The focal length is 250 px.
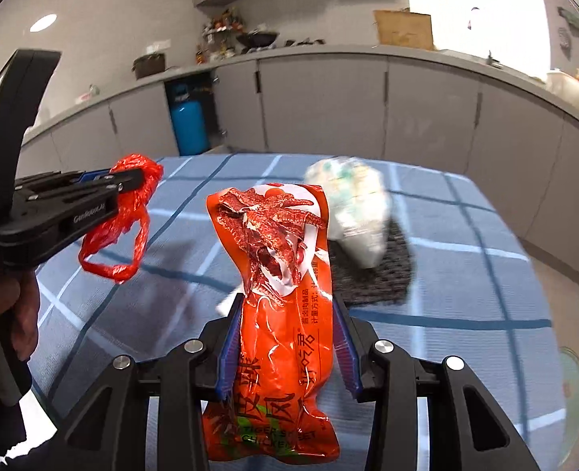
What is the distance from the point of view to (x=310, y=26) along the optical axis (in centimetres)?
135.7

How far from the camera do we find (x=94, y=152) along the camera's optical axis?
3.455ft

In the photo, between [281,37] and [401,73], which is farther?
[281,37]

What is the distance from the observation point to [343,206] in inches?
7.74

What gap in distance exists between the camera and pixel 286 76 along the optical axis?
119.7 cm

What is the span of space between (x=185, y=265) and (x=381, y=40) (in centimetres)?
157.3

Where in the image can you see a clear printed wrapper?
(354,204)

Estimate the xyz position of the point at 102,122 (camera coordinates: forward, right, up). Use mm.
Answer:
(1027, -1083, 662)

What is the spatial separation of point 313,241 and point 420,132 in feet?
3.590

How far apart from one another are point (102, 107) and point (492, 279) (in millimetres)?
1711

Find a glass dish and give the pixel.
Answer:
(572, 385)

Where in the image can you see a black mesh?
[382,273]

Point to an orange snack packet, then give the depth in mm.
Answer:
(281, 297), 110 mm

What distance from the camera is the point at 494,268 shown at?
20.8cm

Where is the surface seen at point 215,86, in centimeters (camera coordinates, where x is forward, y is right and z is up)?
(156.8, -55.0, 112.8)

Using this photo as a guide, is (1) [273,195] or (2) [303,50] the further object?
(2) [303,50]

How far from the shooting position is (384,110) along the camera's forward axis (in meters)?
0.986

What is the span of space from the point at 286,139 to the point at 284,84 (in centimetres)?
35.8

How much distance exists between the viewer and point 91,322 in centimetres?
18.9

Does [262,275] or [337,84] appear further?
[337,84]

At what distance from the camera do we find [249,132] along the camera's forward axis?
1643 mm
